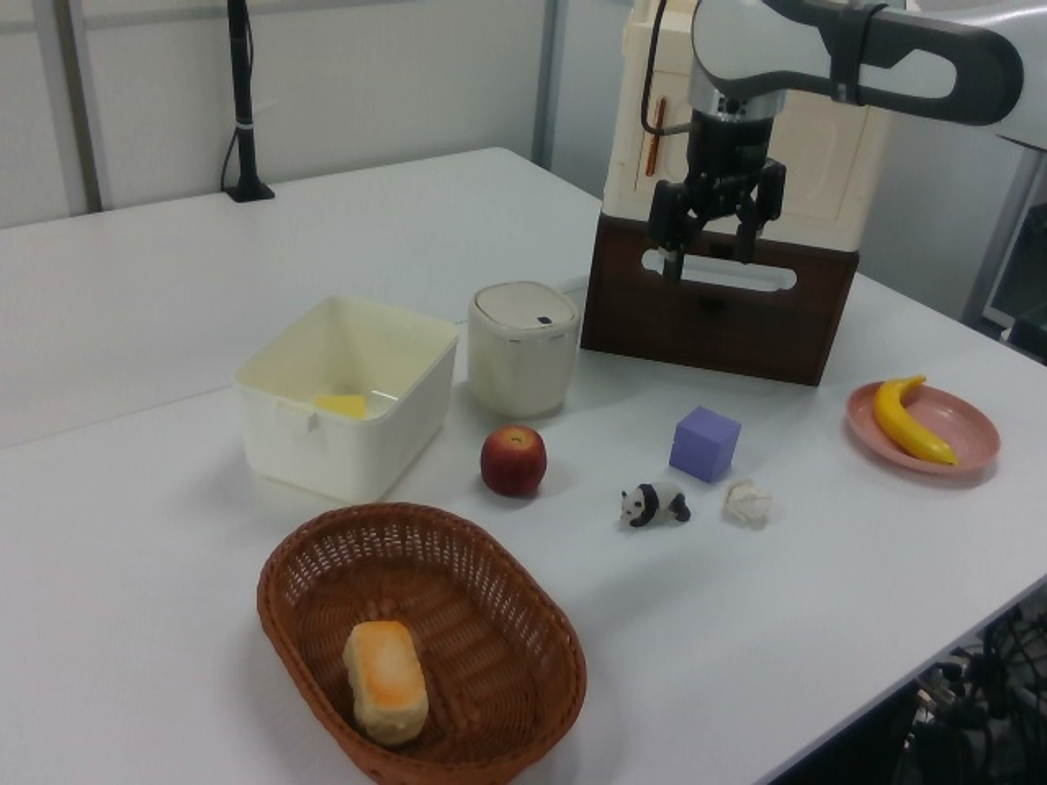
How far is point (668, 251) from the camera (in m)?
0.97
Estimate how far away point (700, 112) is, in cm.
93.0
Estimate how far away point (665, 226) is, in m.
0.94
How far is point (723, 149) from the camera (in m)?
0.91
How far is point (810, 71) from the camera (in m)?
0.70
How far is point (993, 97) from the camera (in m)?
0.62
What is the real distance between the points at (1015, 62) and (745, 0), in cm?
19.3
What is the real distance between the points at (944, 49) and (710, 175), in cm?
31.6
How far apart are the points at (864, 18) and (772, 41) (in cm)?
6.9
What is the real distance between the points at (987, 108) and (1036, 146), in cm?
5.0
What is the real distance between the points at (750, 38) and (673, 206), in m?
0.23
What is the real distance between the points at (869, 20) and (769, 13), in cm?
7.5
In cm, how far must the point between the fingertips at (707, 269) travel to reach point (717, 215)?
6.8
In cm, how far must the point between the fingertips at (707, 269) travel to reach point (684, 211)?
7.3
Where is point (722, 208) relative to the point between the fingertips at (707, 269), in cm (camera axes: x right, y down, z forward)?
0.5, -5.2, -5.2
